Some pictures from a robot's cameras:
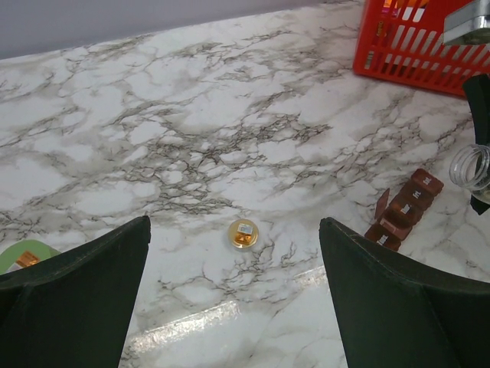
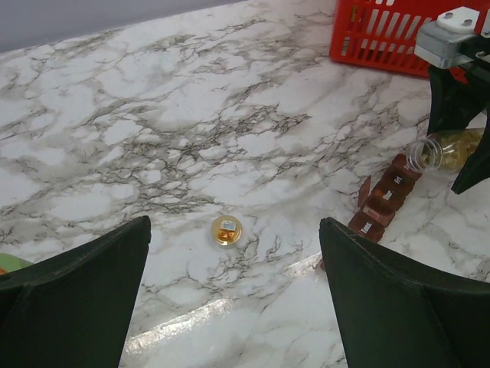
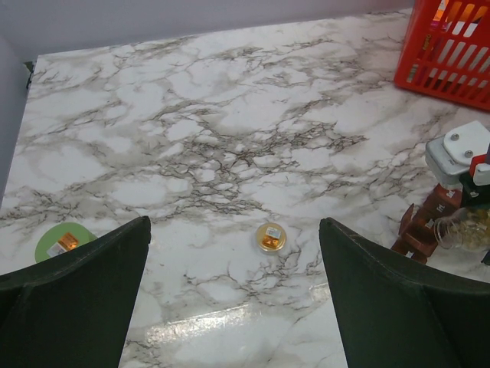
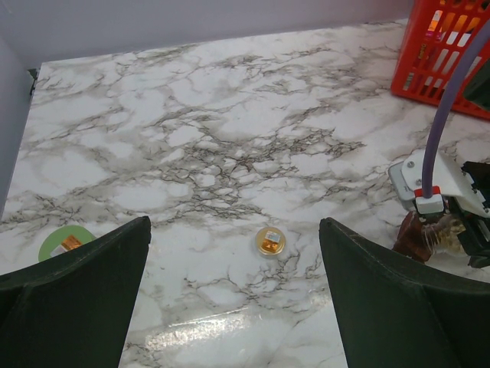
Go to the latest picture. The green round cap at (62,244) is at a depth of 28.1 cm.
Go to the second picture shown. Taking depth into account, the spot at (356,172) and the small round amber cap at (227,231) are 20.2 cm apart.
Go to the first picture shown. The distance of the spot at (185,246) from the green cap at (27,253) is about 16.6 cm.
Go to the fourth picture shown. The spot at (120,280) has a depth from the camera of 11.6 cm.
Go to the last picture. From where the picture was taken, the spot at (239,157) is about 46.8 cm away.
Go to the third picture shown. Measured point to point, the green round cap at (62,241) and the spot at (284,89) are 41.3 cm apart.
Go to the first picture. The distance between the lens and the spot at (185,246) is 38.0 cm.
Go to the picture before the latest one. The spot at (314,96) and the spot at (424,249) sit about 29.8 cm from each other.
